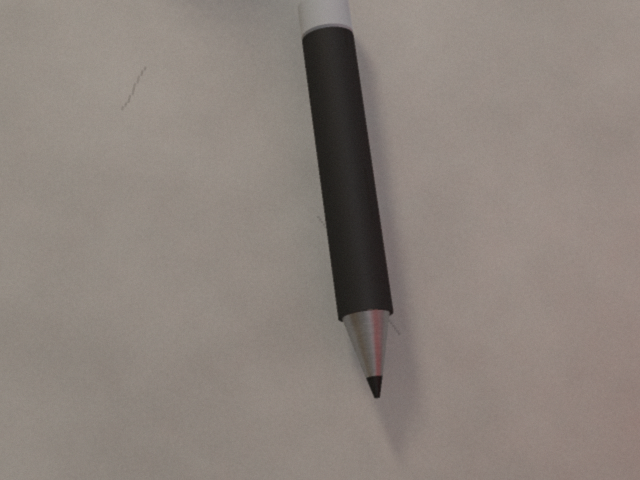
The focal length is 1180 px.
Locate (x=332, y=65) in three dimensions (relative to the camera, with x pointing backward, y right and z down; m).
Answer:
(-0.333, 0.004, -0.049)

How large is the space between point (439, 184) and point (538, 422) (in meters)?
0.073

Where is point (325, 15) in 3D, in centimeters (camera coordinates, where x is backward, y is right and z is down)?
(-33.7, 0.2, -6.4)

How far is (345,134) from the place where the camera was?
32.7 cm

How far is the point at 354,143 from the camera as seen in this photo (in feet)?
1.074

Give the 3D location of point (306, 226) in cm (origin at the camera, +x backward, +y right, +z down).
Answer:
(-33.5, -0.4, -0.4)

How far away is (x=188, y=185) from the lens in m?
0.335

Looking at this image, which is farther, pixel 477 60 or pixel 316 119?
pixel 477 60

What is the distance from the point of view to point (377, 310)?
0.316m

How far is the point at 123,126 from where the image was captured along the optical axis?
33.9 cm

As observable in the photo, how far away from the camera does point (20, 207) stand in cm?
32.9

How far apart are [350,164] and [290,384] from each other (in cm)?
6.3

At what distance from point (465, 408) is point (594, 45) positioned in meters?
0.120

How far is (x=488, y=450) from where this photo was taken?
0.321 m

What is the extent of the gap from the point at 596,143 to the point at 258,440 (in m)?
0.133

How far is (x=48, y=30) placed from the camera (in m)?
0.345

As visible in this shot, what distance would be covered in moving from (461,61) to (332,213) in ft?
0.222

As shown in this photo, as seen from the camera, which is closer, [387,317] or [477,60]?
[387,317]

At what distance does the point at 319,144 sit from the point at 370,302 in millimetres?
48

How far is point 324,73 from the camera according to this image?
33.3 centimetres

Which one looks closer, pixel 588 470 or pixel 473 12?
pixel 588 470
